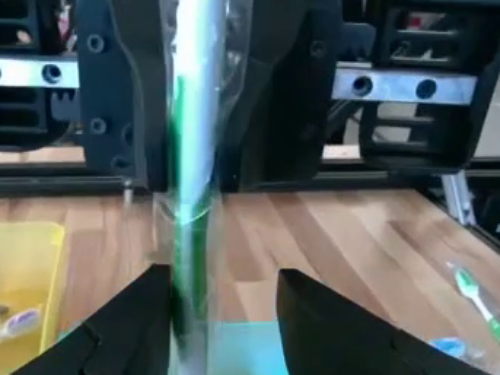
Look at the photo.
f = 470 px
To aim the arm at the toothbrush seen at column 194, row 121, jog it 0.008 m to the left and 0.041 m up.
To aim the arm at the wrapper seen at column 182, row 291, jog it 0.010 m to the left and 0.005 m up.
